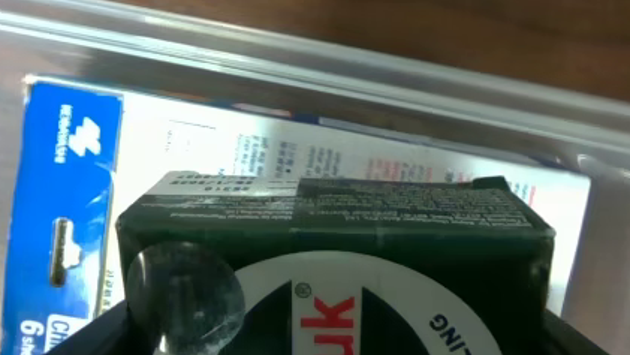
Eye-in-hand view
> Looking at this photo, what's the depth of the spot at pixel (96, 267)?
151 millimetres
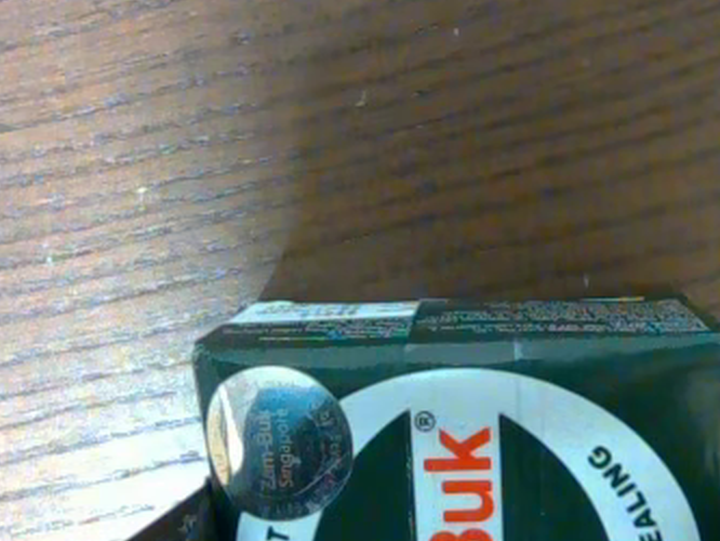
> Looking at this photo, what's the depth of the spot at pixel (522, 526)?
74 millimetres
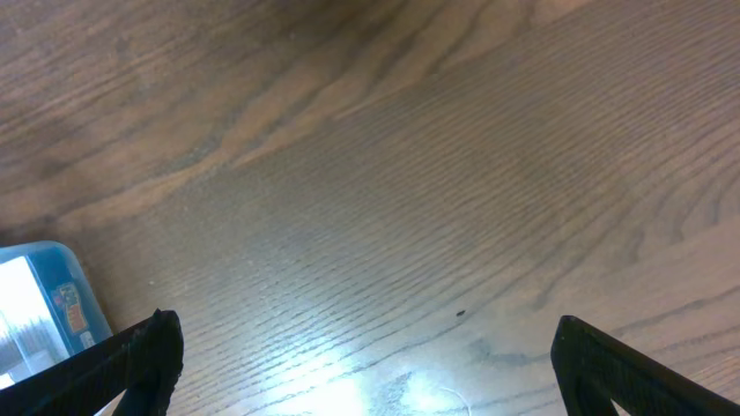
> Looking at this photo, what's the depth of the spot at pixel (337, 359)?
261 millimetres
